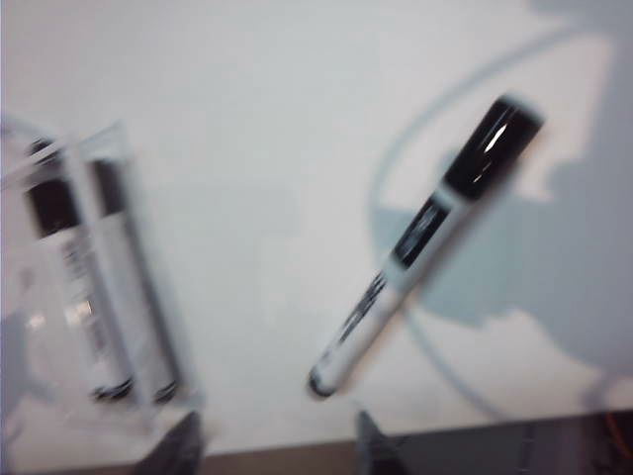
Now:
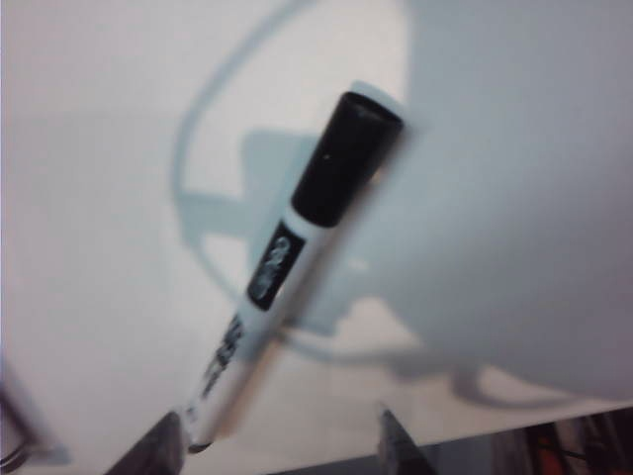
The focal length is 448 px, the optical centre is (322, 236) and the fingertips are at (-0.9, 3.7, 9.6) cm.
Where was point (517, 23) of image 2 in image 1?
out of view
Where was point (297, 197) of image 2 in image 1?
[449, 172]
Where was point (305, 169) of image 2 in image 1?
[460, 152]
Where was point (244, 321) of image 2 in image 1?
[388, 275]
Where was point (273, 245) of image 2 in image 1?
[422, 214]
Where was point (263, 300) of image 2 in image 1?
[407, 258]
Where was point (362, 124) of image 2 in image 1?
[512, 118]
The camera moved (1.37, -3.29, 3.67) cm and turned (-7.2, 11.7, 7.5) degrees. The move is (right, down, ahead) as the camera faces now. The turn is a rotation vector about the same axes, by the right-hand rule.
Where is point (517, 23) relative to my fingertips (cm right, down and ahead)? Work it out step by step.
In image 1: out of view, so can't triangulate
Depth ≈ 9.6 cm
Right of the camera = (x - centre x) × depth / focal length = (517 - 322) × 9.6 / 448 = 4.2 cm
Down from the camera = (y - centre y) × depth / focal length = (23 - 236) × 9.6 / 448 = -4.6 cm
From the fingertips = (right, down, depth) - fingertips = (4.2, -4.6, 9.6) - (-0.9, 3.7, 9.6) = (5.1, -8.3, 0.0) cm
Between the fingers? no
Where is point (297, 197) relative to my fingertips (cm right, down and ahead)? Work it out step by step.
In image 1: (449, 172)
Lens distortion: small
With the camera's turn undone = (449, 172) rotated by (7.2, -11.7, -7.5) degrees = (344, 106)
Shift in y = 106 - 197 = -91 px
Pixels from centre = 106 - 236 = -130 px
Depth = (focal length × move down - pixels from centre × move ahead) / shift = (448 × (-3.29) - (-130) × 3.67) / (-91) = (-1473.92 - (-477.1)) / (-91) = -996.82 / (-91) = 11.0 cm
Right of the camera = (x - centre x) × depth / focal length = (297 - 322) × 11.0 / 448 = -0.6 cm
Down from the camera = (y - centre y) × depth / focal length = (197 - 236) × 11.0 / 448 = -1.0 cm
From the fingertips = (right, down, depth) - fingertips = (-0.6, -1.0, 11.0) - (-0.9, 3.7, 9.6) = (0.3, -4.7, 1.4) cm
Between the fingers? no
